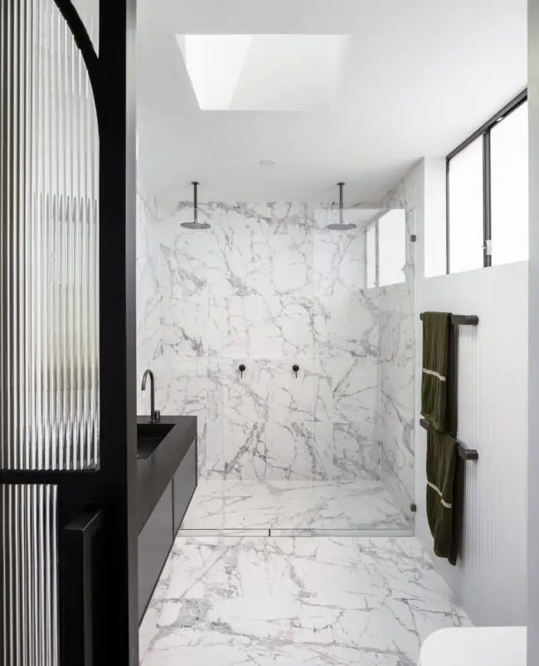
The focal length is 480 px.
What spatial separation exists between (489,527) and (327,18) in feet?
6.70

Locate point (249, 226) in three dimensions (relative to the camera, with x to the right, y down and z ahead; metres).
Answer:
(-0.15, -0.81, 3.59)

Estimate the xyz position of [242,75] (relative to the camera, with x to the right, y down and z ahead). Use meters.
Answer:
(-0.13, -1.21, 2.23)

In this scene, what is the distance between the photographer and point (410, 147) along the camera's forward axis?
2.68m

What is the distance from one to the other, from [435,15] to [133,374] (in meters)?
1.47

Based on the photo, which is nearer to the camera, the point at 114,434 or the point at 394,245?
the point at 114,434

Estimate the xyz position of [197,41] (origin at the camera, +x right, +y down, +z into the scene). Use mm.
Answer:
(-325, -1318, 2150)

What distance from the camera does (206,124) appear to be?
2367 mm

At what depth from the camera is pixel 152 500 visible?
146 centimetres

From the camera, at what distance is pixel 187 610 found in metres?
2.28

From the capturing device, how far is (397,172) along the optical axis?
122 inches

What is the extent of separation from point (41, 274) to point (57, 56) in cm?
37

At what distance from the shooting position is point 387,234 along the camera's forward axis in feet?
10.2

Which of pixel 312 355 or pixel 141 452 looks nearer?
pixel 141 452

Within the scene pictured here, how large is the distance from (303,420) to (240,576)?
1.22 meters

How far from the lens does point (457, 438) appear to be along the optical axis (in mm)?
2365

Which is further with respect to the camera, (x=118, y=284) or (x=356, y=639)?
(x=356, y=639)

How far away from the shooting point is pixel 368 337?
328 centimetres

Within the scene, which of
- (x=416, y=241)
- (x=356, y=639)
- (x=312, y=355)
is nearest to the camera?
(x=356, y=639)

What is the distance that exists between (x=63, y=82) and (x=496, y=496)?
2044 millimetres

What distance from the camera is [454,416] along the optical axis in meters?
2.38

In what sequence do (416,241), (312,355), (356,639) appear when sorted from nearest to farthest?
(356,639) → (416,241) → (312,355)

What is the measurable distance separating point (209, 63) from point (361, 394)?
222cm
